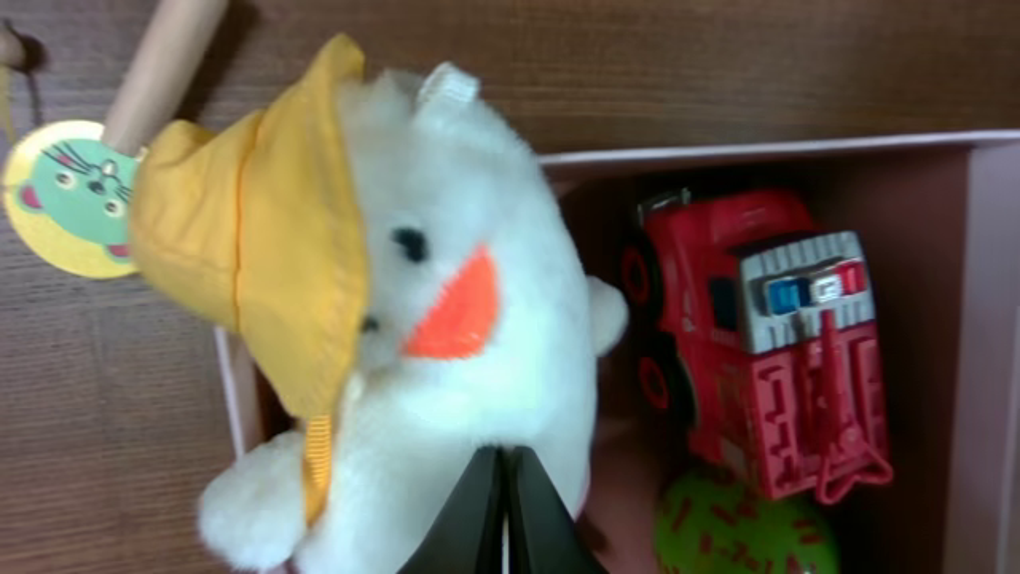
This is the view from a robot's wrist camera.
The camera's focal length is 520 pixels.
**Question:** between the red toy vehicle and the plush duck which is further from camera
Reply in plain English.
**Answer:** I'd go with the red toy vehicle.

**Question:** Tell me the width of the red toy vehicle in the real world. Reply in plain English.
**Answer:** Somewhere near 77 mm.

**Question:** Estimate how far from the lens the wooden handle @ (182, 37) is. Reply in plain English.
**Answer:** I'd estimate 157 mm.

